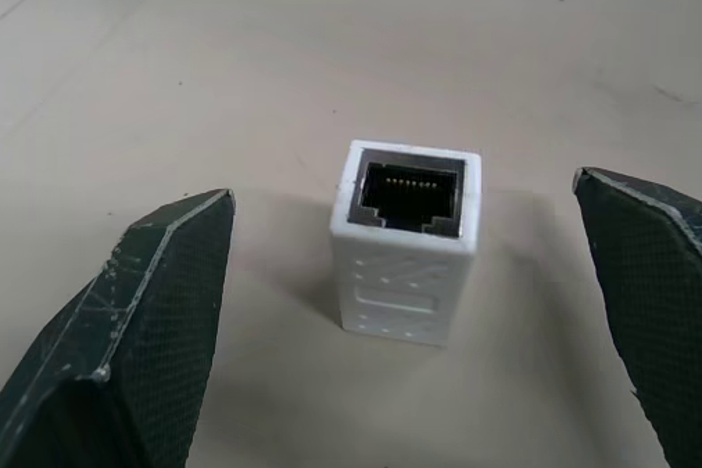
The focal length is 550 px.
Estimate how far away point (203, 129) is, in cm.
13.2
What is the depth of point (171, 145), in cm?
12.9
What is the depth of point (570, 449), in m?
0.082
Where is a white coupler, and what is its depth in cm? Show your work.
Position in the image: (407, 239)
Opposite edges: (331, 235), (476, 251)
Span in pixels = √((476 − 331)² + (251 − 235)²) = 146 px
Physical span ≈ 2.0 cm
Distance = focal length × physical span ÷ span in pixels = 550 × 2.0 ÷ 146 = 7.5 cm
